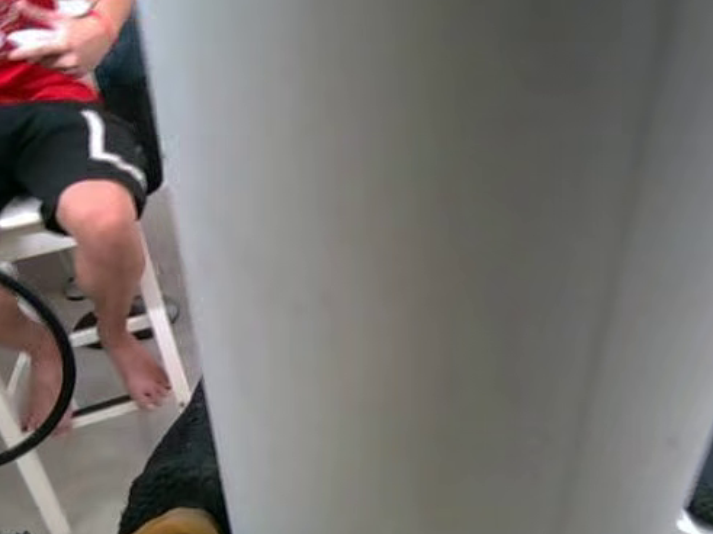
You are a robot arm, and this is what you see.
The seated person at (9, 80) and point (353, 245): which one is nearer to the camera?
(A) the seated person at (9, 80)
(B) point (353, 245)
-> B
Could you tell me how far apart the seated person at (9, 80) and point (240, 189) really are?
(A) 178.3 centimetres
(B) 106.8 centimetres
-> B
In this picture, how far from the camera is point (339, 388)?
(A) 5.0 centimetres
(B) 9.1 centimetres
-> A
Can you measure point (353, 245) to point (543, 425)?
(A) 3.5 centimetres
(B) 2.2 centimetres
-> B
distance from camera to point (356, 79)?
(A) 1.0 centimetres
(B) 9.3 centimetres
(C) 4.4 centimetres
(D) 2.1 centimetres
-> C
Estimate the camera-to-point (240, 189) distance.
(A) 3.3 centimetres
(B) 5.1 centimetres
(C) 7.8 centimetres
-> B
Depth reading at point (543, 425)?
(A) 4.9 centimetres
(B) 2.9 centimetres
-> A
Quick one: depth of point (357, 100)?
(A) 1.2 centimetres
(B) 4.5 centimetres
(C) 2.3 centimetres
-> B
